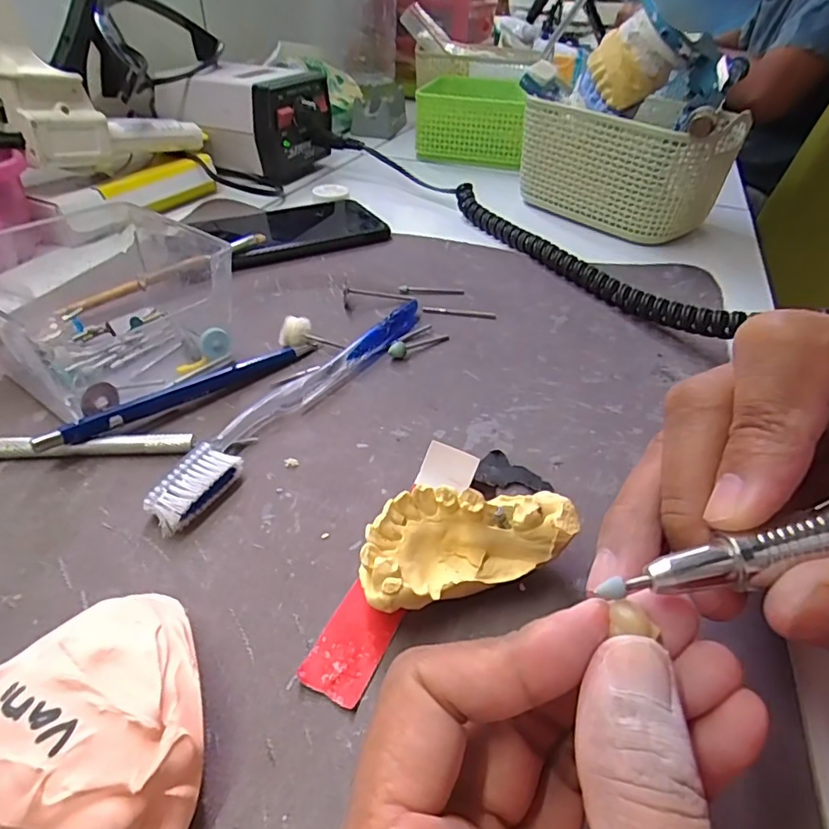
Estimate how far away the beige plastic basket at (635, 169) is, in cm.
44.6
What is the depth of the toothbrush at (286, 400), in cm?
26.1
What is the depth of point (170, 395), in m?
0.249
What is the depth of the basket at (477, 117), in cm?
62.0
